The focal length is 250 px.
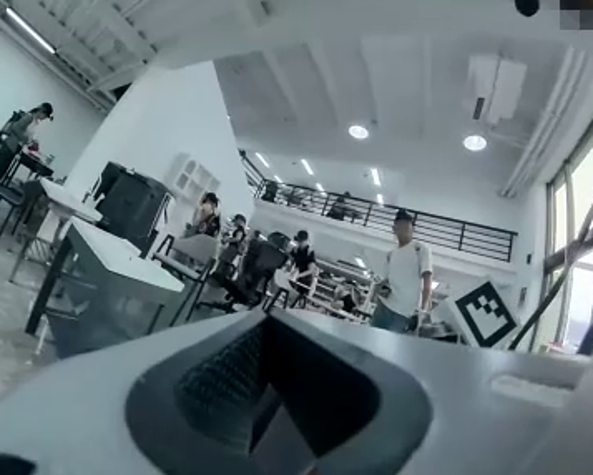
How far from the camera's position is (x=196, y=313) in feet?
8.071

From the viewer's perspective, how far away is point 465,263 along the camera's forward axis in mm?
5436

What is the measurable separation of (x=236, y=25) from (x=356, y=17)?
111.2cm

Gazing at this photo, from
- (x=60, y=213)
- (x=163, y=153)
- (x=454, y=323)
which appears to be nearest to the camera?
(x=454, y=323)

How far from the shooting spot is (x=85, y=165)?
77.57 inches

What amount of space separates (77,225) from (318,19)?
2.072m

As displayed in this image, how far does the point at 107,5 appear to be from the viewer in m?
1.574

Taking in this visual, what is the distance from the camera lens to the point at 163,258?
6.358ft

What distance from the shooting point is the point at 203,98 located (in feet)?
12.065

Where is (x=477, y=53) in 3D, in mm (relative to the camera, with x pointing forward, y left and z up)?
(3319, -3437, 3069)

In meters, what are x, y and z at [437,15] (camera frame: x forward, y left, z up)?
(1.057, -0.913, 1.258)

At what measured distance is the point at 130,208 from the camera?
2231 mm

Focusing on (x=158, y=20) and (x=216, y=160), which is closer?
(x=158, y=20)

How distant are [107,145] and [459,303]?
303.4 centimetres

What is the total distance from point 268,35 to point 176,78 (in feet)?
7.668

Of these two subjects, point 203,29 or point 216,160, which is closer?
point 203,29

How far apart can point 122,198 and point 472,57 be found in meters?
5.952

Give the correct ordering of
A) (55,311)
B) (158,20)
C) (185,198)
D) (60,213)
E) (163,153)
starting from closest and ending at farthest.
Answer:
1. (55,311)
2. (60,213)
3. (158,20)
4. (163,153)
5. (185,198)

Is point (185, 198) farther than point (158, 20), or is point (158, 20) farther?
point (185, 198)

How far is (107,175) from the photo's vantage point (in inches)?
89.04

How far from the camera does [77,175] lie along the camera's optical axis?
1926 mm

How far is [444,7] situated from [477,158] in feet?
19.581

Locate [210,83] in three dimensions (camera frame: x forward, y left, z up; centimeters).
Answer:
(369.2, 149.4, 269.2)
